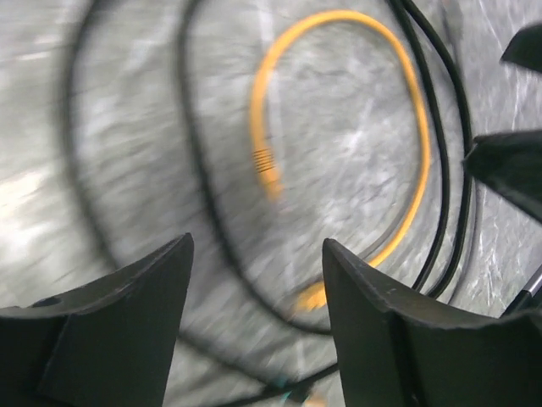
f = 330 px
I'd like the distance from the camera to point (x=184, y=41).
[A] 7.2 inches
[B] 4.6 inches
[A] 7.2 inches
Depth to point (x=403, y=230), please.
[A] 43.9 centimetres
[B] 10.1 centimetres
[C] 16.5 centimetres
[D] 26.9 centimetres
[D] 26.9 centimetres
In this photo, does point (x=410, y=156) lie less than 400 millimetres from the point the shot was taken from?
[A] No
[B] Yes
[B] Yes
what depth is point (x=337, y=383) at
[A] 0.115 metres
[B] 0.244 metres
[B] 0.244 metres
